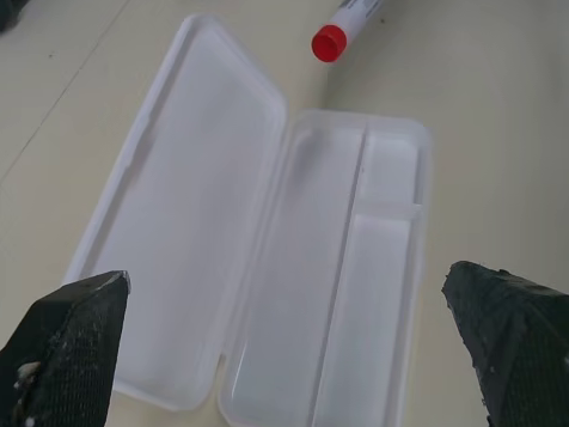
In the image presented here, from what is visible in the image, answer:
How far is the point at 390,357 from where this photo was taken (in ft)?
0.786

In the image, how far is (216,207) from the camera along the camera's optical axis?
0.840ft

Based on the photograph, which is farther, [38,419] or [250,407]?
[250,407]

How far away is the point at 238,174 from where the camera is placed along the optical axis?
10.82 inches

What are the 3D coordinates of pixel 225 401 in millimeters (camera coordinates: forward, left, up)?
(233, 30, -96)

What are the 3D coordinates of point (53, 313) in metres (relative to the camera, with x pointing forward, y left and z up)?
(0.071, 0.036, -0.016)

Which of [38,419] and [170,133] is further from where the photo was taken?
[170,133]

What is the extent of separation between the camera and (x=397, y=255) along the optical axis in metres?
0.267

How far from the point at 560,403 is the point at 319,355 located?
18.2cm

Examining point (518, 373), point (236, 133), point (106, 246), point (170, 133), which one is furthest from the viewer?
point (236, 133)

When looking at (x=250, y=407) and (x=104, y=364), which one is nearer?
(x=104, y=364)

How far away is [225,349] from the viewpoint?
0.802 ft

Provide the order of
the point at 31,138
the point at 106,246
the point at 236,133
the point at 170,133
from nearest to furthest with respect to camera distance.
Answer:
the point at 106,246
the point at 170,133
the point at 236,133
the point at 31,138

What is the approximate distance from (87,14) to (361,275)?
0.342 meters

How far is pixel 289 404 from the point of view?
23.1cm

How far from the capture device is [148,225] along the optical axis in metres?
0.217

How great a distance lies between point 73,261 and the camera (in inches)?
7.29

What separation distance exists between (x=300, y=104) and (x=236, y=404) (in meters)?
0.201

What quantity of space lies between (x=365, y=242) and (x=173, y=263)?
10.9cm

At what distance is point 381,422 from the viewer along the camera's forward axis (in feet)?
0.736

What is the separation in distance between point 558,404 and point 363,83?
0.961 ft

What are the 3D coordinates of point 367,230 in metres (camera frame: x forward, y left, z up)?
(0.276, -0.047, -0.010)

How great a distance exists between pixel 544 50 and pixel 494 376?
1.046 ft
